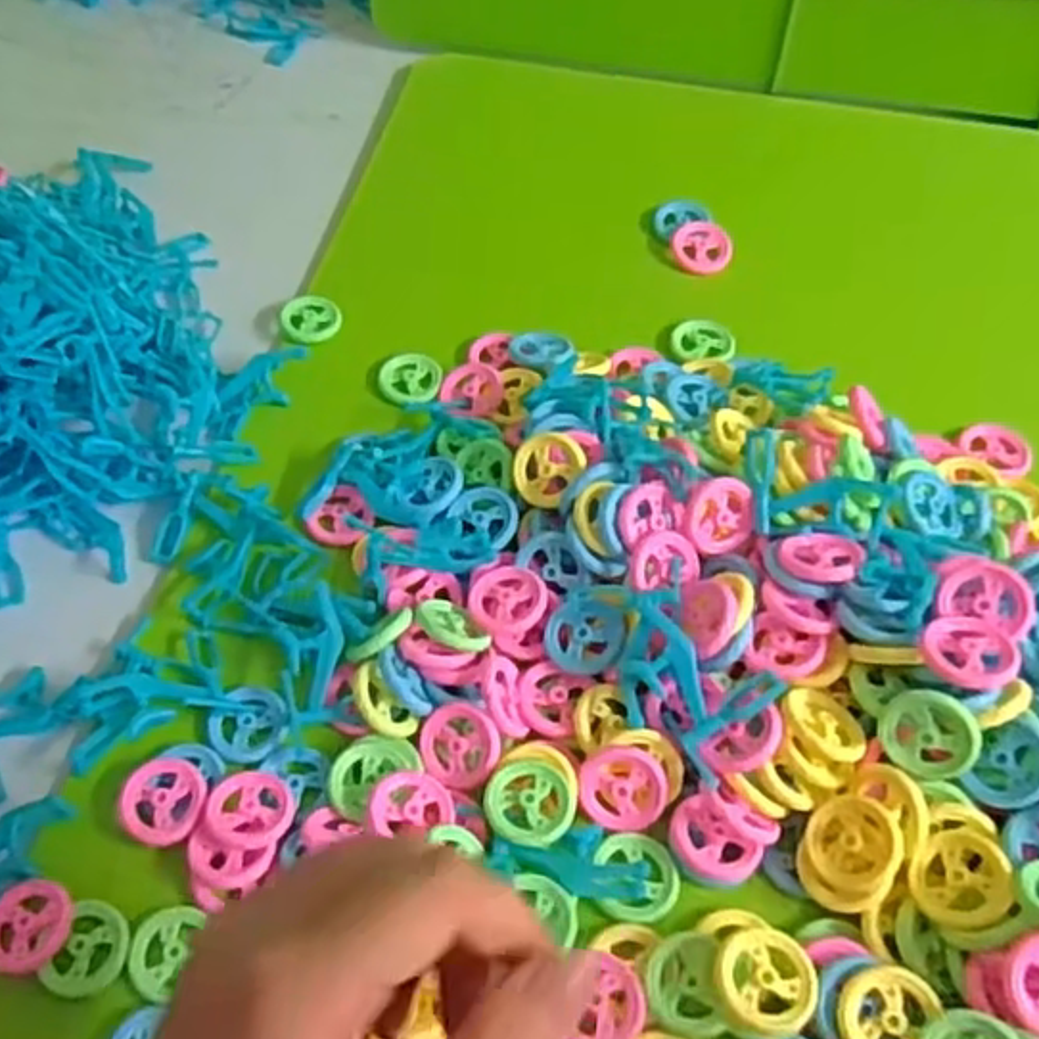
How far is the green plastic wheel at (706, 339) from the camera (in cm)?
52.9
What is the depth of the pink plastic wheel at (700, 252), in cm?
56.6
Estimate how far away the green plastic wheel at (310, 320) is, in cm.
54.4
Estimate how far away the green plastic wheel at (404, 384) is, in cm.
52.2
